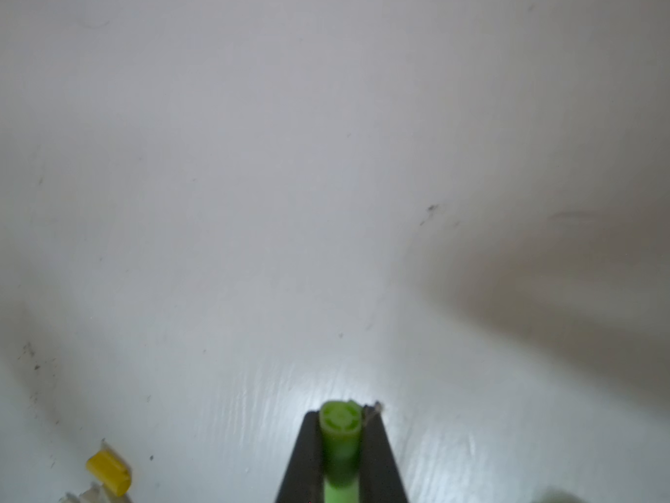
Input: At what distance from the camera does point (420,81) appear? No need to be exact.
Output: 13 cm
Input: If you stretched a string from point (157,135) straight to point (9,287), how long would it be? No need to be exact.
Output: 29 cm
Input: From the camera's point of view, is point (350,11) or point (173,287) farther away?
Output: point (173,287)
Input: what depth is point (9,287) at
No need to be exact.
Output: 36 cm
